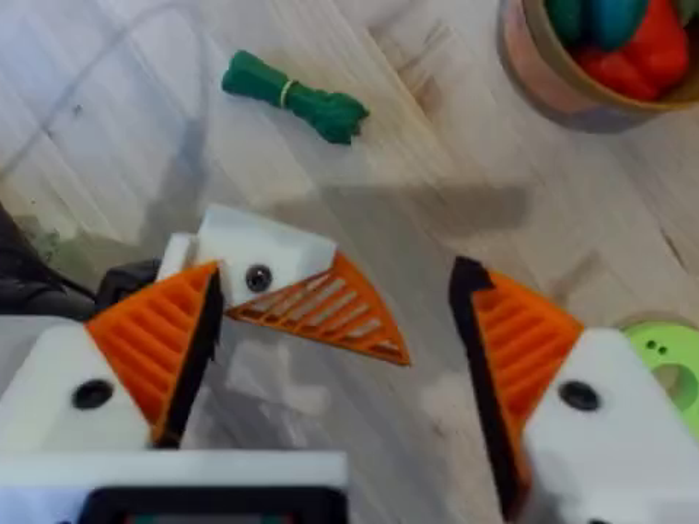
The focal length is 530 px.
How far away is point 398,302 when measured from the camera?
38.7cm

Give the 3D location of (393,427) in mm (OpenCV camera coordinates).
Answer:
(32, 122, 398)

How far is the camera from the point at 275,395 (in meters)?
0.39

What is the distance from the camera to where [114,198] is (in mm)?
377

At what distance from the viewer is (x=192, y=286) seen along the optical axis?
182mm

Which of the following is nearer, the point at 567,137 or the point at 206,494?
the point at 206,494

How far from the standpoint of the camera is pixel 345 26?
1.199ft

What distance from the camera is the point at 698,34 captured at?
1.077 feet

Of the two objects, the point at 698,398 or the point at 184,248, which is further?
the point at 698,398

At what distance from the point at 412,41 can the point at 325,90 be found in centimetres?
7.2

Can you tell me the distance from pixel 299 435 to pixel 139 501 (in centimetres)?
29.9

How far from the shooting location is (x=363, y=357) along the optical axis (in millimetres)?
392

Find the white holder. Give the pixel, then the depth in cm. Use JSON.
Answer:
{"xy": [258, 258], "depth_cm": 20.2}

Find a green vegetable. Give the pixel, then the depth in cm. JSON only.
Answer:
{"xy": [294, 99], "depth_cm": 34.7}

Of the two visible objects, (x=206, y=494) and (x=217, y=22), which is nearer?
(x=206, y=494)

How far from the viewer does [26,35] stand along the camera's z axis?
36.4 cm

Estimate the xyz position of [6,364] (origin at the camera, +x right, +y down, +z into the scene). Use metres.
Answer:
(-0.112, 0.034, 0.168)

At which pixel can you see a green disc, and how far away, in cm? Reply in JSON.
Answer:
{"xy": [677, 376], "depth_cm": 39.0}

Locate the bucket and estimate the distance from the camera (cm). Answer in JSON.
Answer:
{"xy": [622, 51], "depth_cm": 31.1}

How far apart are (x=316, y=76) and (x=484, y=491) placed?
32.6 cm

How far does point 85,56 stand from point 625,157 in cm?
38.5
